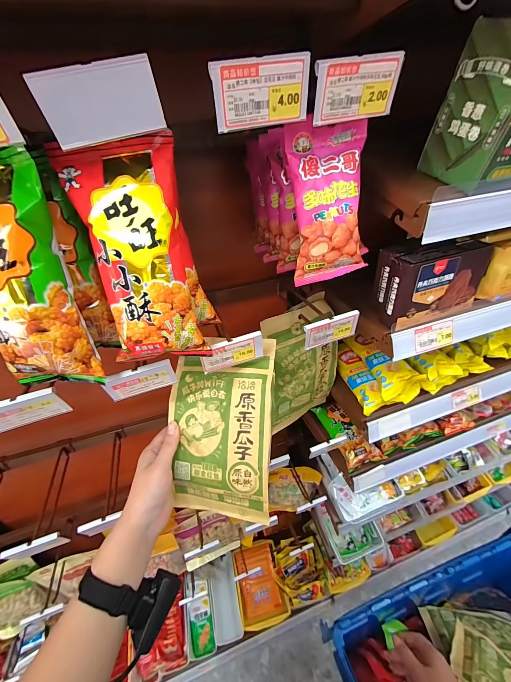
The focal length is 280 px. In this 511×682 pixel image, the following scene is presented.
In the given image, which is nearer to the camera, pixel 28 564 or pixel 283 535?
pixel 28 564

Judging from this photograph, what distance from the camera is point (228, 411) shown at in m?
0.38

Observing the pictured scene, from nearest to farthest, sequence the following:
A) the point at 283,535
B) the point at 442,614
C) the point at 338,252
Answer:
1. the point at 338,252
2. the point at 442,614
3. the point at 283,535

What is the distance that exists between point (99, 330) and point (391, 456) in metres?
0.66

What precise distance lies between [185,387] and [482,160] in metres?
0.44

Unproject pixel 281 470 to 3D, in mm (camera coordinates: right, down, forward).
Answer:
(77, 386, 837)

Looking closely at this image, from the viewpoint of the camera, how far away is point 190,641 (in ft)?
3.06

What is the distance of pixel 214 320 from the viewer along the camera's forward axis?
367 mm

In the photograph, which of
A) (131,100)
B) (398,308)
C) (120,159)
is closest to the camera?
(131,100)

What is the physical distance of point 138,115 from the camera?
0.707 ft

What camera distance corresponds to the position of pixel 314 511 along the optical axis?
39.10 inches

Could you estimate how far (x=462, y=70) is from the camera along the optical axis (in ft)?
0.94

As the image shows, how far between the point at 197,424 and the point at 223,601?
1086 millimetres

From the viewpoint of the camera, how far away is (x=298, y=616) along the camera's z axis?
3.314 ft

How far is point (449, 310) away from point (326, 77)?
0.35 m

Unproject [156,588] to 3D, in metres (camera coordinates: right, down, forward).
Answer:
(-0.117, 0.292, 0.331)

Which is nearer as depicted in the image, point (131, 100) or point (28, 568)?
point (131, 100)

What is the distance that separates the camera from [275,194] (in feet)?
1.24

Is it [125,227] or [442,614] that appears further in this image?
[442,614]

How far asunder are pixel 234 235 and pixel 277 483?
0.74 metres

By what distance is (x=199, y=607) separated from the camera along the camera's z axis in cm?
100.1

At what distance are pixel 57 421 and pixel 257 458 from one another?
71.6cm

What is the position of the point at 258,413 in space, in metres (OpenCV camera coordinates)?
(0.004, 0.096, 0.372)
